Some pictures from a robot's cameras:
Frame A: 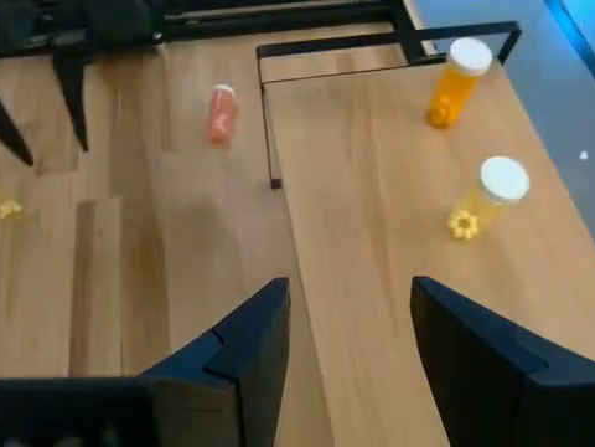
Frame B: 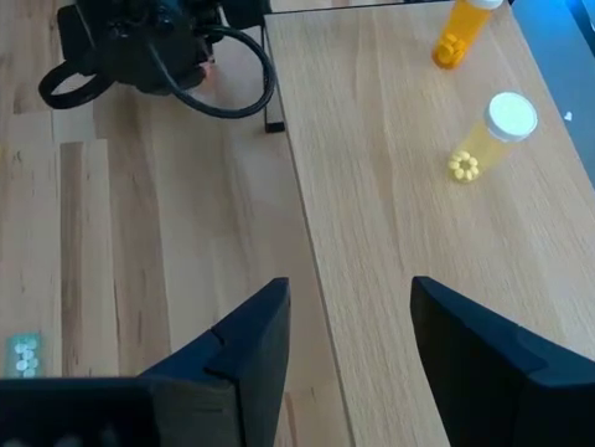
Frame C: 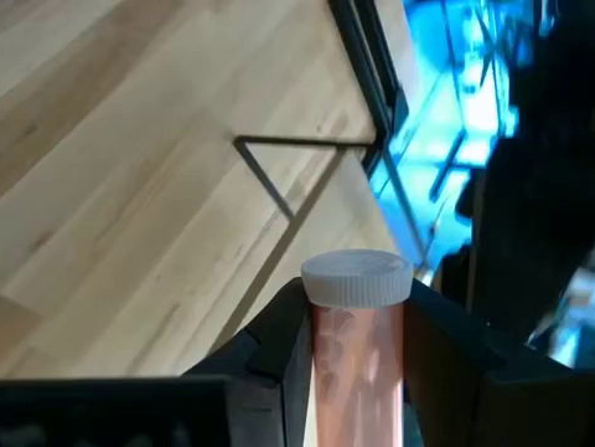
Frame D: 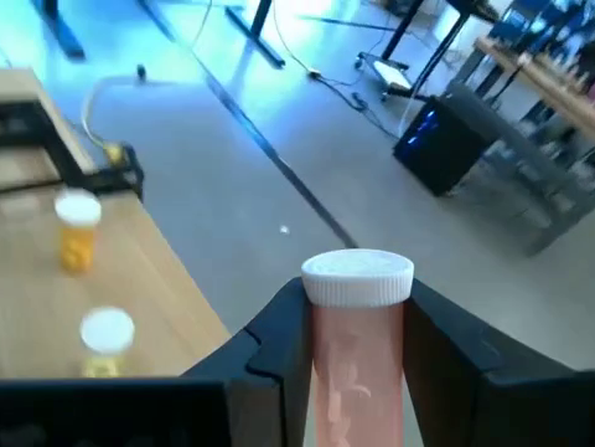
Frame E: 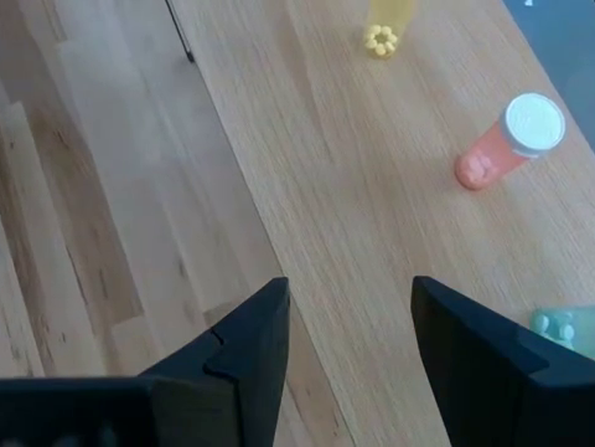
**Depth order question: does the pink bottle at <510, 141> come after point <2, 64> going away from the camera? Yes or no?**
no

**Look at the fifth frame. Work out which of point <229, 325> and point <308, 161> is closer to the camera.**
Comparing point <229, 325> and point <308, 161>, the smaller distance from the camera belongs to point <229, 325>.

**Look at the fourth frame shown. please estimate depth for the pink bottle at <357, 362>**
The distance between the camera and the pink bottle at <357, 362> comes out to 8.8 centimeters.

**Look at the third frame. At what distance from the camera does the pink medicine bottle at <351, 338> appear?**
The image puts the pink medicine bottle at <351, 338> at a depth of 8.7 centimeters.

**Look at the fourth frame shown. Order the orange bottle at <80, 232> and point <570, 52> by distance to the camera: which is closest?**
Between point <570, 52> and the orange bottle at <80, 232>, the nearer to the camera turns out to be the orange bottle at <80, 232>.

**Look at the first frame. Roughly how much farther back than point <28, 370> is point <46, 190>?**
The extra depth of point <46, 190> over point <28, 370> is 7.8 centimeters.

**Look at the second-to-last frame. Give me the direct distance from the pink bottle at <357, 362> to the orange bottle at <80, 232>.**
The distance of the pink bottle at <357, 362> from the orange bottle at <80, 232> is about 24.7 centimeters.

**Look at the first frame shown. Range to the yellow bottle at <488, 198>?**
Seen from the camera, the yellow bottle at <488, 198> lies at a depth of 20.7 centimeters.

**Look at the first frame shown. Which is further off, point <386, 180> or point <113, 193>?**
Measured from the camera, the farther of point <386, 180> and point <113, 193> is point <113, 193>.

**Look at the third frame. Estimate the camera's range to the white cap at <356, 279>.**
The z-distance from the camera to the white cap at <356, 279> is 8.5 centimeters.

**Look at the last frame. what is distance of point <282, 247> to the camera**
Point <282, 247> sits 21.3 centimeters from the camera.

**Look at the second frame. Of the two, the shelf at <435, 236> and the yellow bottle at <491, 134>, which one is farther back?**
Of the shelf at <435, 236> and the yellow bottle at <491, 134>, the one farther from the camera is the shelf.

